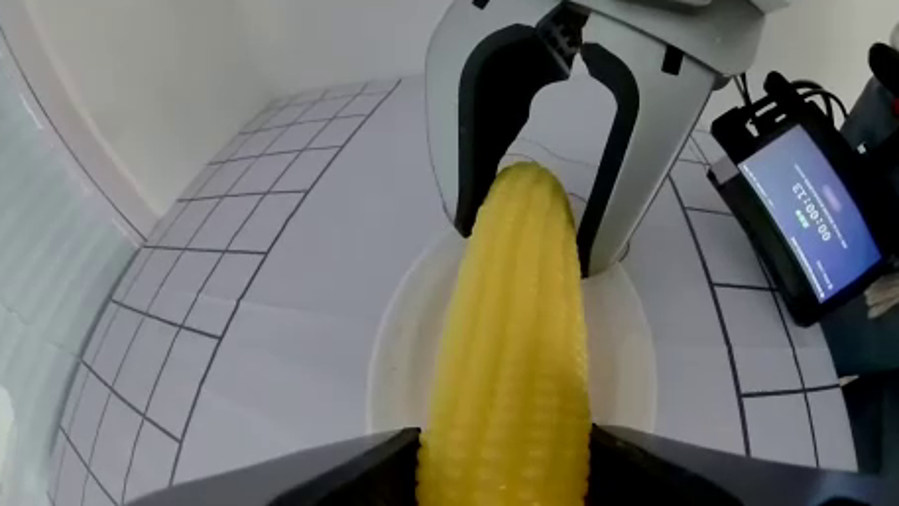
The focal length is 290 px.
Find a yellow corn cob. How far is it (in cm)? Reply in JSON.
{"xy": [504, 447], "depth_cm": 6.8}
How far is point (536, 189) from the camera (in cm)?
11.7
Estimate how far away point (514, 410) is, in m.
0.07
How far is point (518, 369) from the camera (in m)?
0.08
